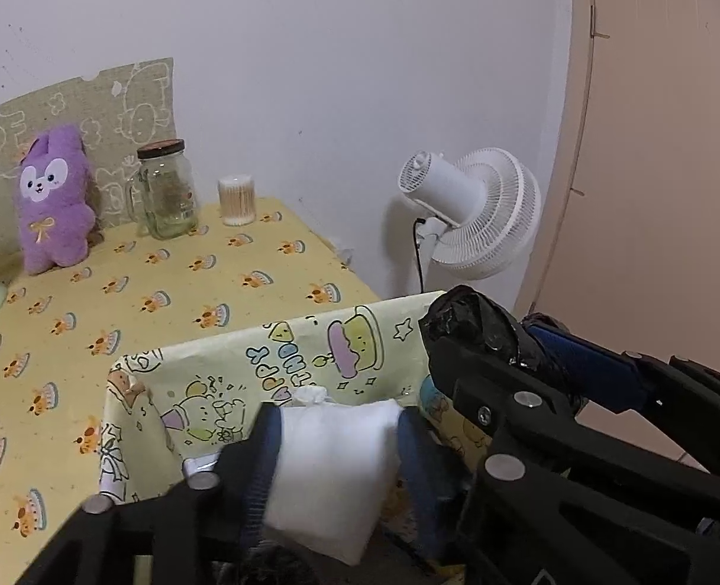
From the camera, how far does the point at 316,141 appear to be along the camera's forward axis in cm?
65.8

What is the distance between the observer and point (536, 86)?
84.9 centimetres

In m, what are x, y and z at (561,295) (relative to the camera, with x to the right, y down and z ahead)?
(0.670, -0.001, 1.084)

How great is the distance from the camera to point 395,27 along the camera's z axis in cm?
59.8

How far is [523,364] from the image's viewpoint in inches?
4.26

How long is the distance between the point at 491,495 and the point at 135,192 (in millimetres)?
656

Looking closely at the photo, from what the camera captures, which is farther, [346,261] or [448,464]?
[346,261]

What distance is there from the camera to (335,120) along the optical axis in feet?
2.144

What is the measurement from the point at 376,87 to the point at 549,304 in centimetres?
89.8

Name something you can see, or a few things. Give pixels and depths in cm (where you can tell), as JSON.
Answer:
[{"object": "small white drawstring cloth pouch", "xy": [332, 473]}, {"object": "lidded glass jar", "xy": [167, 189]}, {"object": "purple plush rabbit", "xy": [54, 200], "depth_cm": 37.1}, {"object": "yellow cake-patterned tablecloth", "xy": [167, 290], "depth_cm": 37.3}]

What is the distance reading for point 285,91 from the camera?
576 millimetres

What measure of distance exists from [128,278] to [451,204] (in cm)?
55.4

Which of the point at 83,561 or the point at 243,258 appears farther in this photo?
the point at 243,258

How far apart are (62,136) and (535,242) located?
129.1 centimetres

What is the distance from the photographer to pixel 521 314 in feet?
4.142

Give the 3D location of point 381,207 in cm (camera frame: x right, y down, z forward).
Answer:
(5.1, -19.4, 81.6)

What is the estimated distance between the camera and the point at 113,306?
13.47 inches

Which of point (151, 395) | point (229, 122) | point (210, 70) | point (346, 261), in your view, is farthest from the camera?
point (346, 261)
